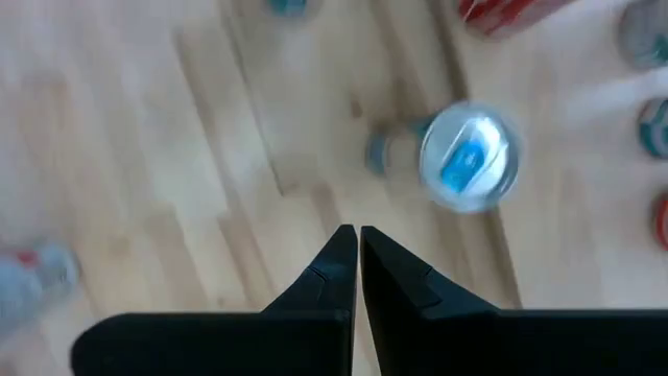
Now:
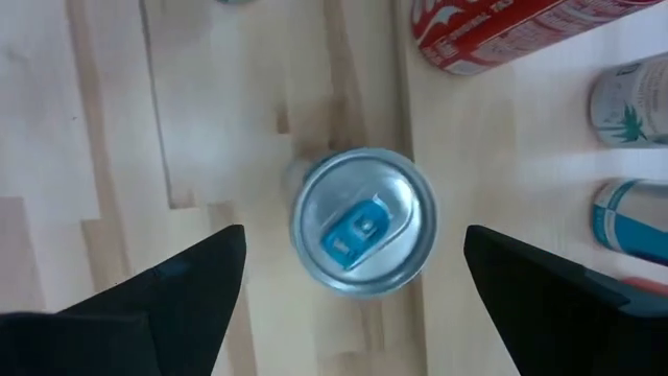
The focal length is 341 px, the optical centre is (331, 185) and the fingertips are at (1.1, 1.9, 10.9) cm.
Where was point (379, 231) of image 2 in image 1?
[479, 160]
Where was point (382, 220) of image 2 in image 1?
[480, 153]
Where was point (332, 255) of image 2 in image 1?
[451, 184]
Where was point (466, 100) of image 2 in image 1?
[511, 57]
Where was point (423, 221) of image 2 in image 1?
[509, 147]
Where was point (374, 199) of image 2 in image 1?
[471, 140]
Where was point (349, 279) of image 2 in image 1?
[466, 198]
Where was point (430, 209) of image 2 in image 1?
[513, 137]
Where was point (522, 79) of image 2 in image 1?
[555, 29]
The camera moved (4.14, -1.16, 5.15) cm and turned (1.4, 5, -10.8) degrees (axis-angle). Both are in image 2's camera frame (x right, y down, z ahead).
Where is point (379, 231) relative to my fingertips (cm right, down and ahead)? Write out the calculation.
Same point in image 1: (479, 160)
Lens distortion: small
Corrected for the turn = (479, 160) rotated by (-1.4, -5, 10.8) degrees = (446, 193)
Disparity in x = 446 - 379 = 67 px
Pixels from centre = 446 - 331 = 115 px
Depth = (focal length × move right - pixels from centre × move ahead) / disparity = (341 × 4.14 - 115 × 5.15) / 67 = (1411.74 - 592.25) / 67 = 819.49 / 67 = 12.2 cm
Right of the camera = (x - centre x) × depth / focal length = (379 - 331) × 12.2 / 341 = 1.7 cm
Down from the camera = (y - centre y) × depth / focal length = (231 - 185) × 12.2 / 341 = 1.6 cm
From the fingertips = (right, down, depth) - fingertips = (1.7, 1.6, 12.2) - (1.1, 1.9, 10.9) = (0.6, -0.3, 1.3) cm
If I closed now, would that point be between the fingertips? maybe
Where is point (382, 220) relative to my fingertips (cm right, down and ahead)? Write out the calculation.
Same point in image 1: (480, 153)
Lens distortion: small
Corrected for the turn = (480, 153) rotated by (-1.4, -5, 10.8) degrees = (448, 187)
Disparity in x = 448 - 382 = 66 px
Pixels from centre = 448 - 331 = 117 px
Depth = (focal length × move right - pixels from centre × move ahead) / disparity = (341 × 4.14 - 117 × 5.15) / 66 = (1411.74 - 602.55) / 66 = 809.19 / 66 = 12.3 cm
Right of the camera = (x - centre x) × depth / focal length = (382 - 331) × 12.3 / 341 = 1.8 cm
Down from the camera = (y - centre y) × depth / focal length = (220 - 185) × 12.3 / 341 = 1.3 cm
From the fingertips = (right, down, depth) - fingertips = (1.8, 1.3, 12.3) - (1.1, 1.9, 10.9) = (0.7, -0.6, 1.4) cm
If I closed now, would that point be between the fingertips? maybe
